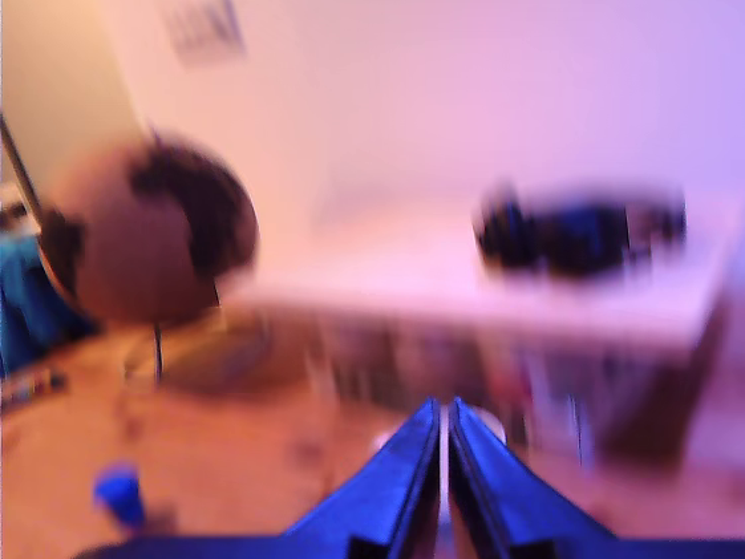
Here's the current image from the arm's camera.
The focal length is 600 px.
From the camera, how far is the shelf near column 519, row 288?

Approximately 19.1 inches.

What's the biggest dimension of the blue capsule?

I'd say 1.9 inches.

